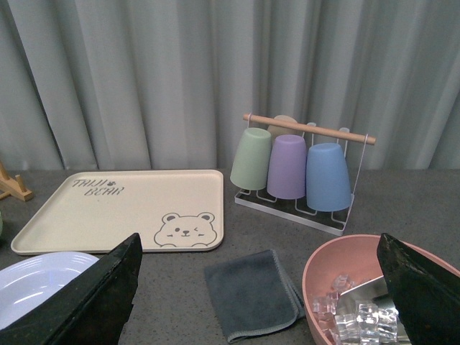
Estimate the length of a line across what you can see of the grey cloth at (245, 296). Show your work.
Physical size ≈ 12.2 cm
Endpoints: (213, 306), (293, 284)
Size in pixels = √((293 - 213)² + (306 - 284)²) = 83 px
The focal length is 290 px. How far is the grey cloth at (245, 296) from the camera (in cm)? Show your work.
Depth = focal length × physical size / size in pixels = 290 × 12.2 / 83 = 42.6 cm
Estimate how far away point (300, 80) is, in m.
0.665
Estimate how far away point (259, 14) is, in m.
0.594
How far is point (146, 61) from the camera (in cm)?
63.7
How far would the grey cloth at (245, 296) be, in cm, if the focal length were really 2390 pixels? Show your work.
Depth = focal length × physical size / size in pixels = 2390 × 12.2 / 83 = 351.3 cm
